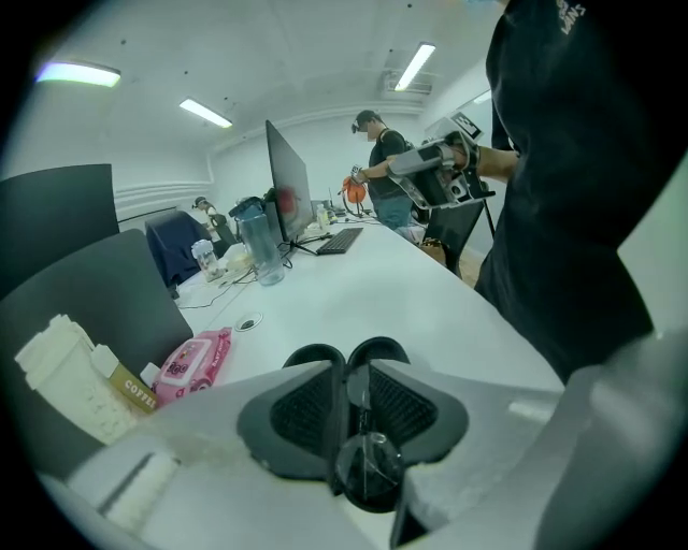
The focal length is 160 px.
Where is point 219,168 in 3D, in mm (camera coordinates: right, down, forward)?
(-2682, -2332, 2466)

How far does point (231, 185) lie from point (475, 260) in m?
4.553

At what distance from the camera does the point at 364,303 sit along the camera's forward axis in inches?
12.58

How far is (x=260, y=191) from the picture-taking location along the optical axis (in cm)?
273.9

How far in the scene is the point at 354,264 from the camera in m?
0.500

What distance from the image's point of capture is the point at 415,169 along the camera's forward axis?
20.1 centimetres

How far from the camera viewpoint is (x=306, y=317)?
30.4 cm

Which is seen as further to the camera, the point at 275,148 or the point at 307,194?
the point at 307,194

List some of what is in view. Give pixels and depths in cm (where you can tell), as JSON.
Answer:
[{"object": "case", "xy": [380, 350], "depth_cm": 18.8}, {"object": "glasses", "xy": [366, 457]}]

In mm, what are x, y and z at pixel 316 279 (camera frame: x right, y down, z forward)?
(-87, 2, 445)

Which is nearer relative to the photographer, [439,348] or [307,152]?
[439,348]

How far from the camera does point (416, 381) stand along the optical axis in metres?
0.071

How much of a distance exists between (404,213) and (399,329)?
3.782 ft

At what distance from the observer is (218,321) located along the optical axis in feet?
1.057

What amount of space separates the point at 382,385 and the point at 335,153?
11.274 feet

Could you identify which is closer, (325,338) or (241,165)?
(325,338)

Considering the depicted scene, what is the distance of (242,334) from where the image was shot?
0.903 feet

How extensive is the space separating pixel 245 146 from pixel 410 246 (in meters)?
3.841
